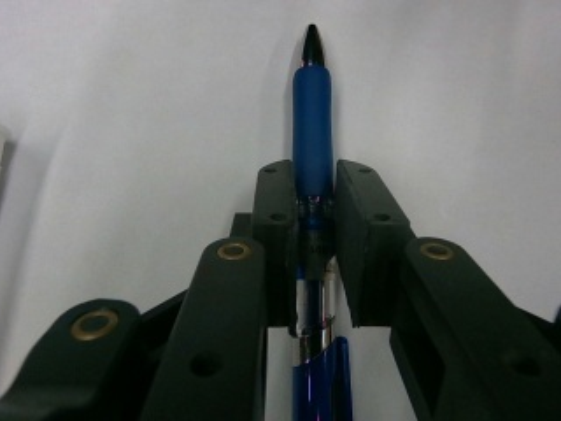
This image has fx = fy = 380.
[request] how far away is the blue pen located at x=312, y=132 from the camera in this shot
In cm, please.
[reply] 9.6cm.
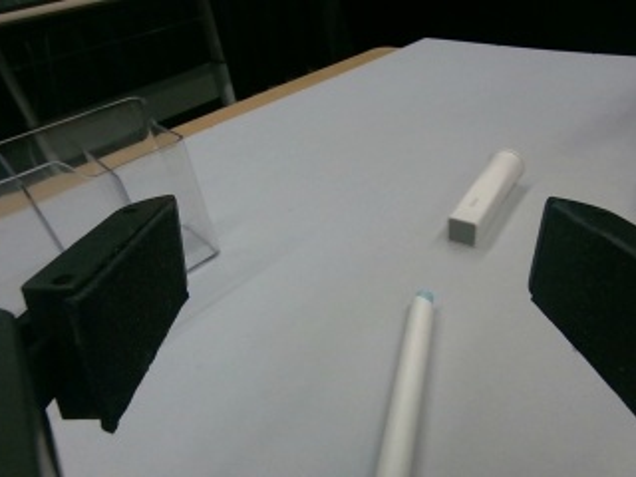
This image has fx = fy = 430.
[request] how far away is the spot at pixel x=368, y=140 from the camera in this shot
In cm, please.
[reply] 42.6cm.
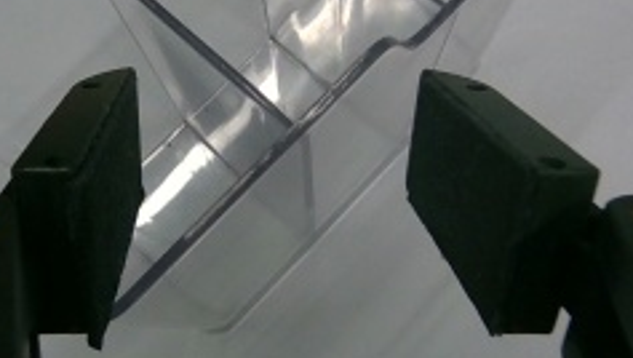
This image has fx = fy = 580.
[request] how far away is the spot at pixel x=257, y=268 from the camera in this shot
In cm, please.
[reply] 14.7cm.
